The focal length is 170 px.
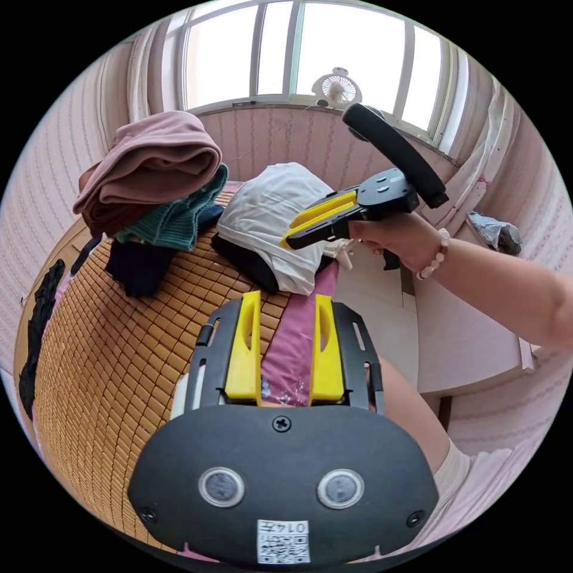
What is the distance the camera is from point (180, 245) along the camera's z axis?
308 mm

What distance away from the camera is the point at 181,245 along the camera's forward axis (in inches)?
12.16

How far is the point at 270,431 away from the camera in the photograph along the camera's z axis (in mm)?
43

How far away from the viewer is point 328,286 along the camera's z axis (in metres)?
0.39

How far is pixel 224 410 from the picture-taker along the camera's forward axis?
48mm

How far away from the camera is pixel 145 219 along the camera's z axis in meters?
0.24
